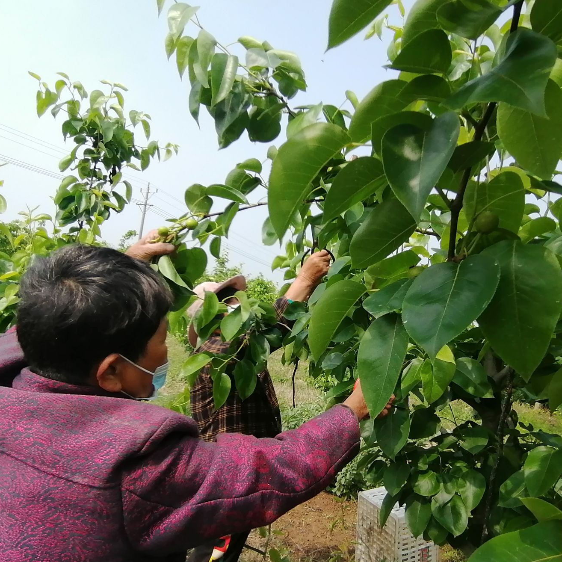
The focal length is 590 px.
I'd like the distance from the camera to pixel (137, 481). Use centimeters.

85.2

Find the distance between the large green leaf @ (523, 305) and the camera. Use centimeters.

57.9

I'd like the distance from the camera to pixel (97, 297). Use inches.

36.8

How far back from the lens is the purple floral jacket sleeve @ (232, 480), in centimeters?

90.2

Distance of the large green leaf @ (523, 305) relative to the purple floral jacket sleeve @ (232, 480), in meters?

0.534

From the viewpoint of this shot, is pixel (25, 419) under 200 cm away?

Yes

